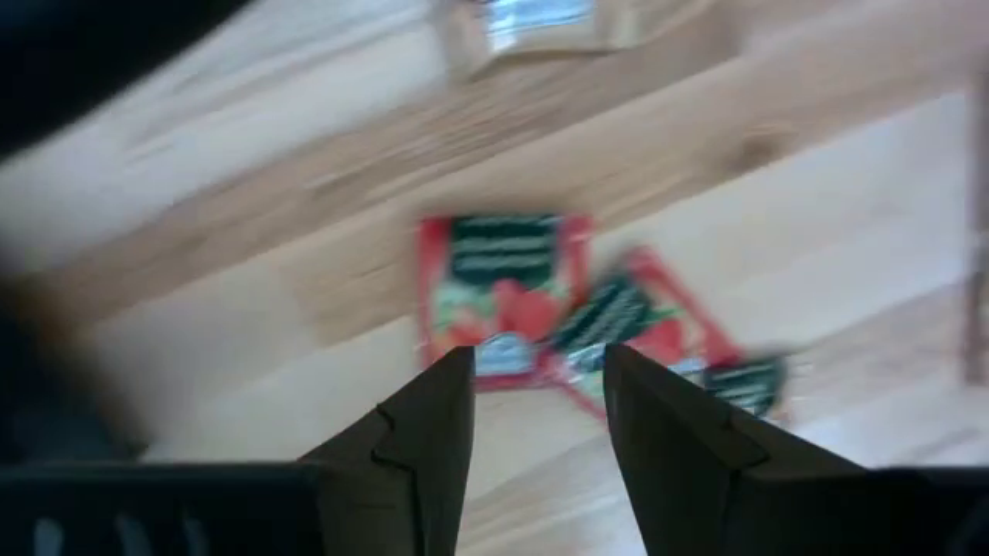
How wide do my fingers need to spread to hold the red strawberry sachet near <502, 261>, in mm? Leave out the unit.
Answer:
63
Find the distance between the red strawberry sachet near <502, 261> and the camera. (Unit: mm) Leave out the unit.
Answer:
195
